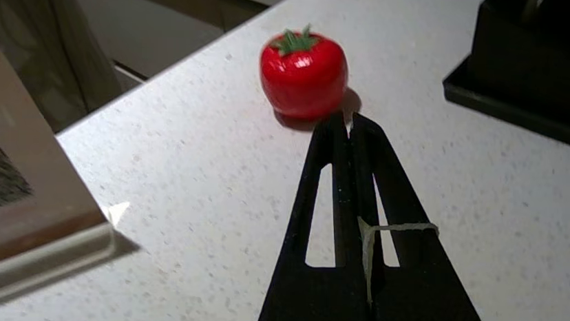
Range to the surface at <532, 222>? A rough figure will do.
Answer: 29 centimetres
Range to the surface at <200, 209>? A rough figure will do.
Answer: 34 centimetres
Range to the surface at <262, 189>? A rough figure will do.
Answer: 35 centimetres
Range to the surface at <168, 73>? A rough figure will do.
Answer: 48 centimetres
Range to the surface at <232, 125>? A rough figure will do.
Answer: 41 centimetres
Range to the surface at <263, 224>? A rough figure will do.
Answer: 32 centimetres
